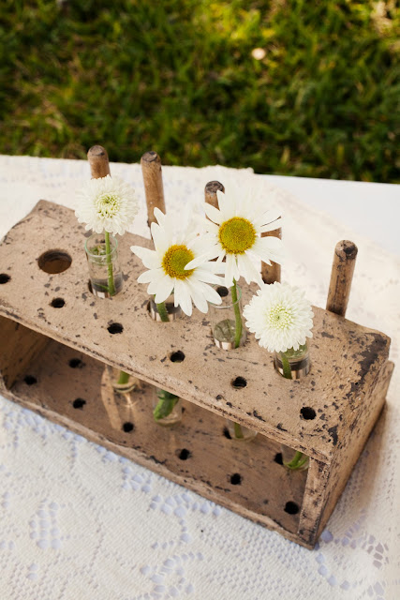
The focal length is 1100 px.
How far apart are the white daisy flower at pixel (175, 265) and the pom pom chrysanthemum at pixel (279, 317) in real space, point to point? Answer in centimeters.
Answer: 7.8
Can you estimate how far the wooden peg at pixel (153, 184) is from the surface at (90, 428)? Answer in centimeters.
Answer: 20.6
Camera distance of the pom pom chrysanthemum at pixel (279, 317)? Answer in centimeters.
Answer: 69.5
